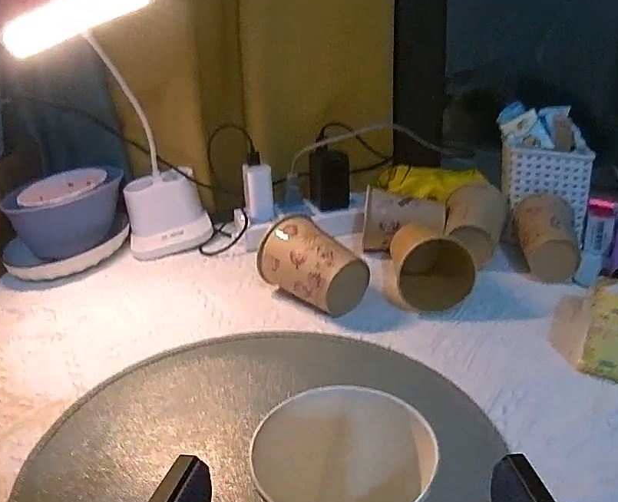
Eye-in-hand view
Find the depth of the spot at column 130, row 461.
approx. 10.4 inches
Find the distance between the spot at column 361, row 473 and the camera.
approx. 7.6 inches
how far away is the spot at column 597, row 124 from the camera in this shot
approx. 24.6 inches
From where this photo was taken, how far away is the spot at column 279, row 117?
approx. 21.9 inches
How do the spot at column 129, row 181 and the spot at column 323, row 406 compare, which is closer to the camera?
the spot at column 323, row 406
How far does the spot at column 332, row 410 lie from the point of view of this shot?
approx. 7.5 inches
